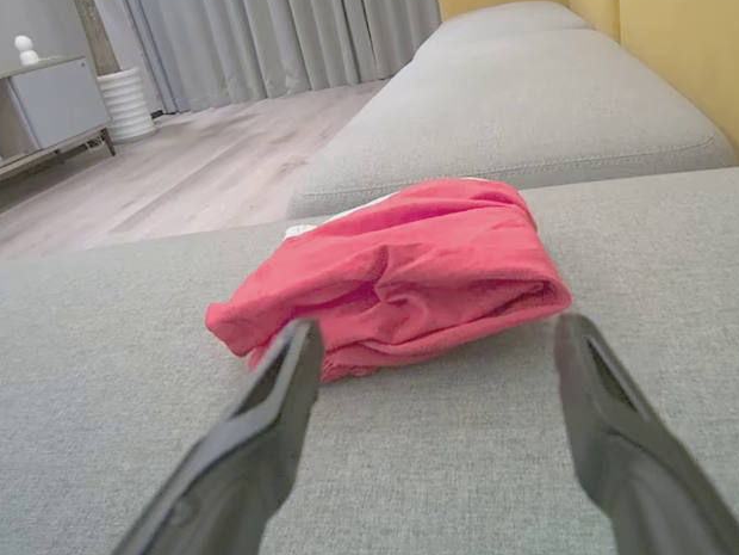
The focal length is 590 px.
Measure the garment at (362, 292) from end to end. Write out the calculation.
Real size ≈ 15.4 cm
Endpoints: (224, 341), (535, 231)
Size in the image = sqrt((535 - 224)^2 + (341 - 231)^2) = 330 px
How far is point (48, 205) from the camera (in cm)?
232.2
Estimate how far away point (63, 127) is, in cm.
266.4
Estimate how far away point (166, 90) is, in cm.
391.4
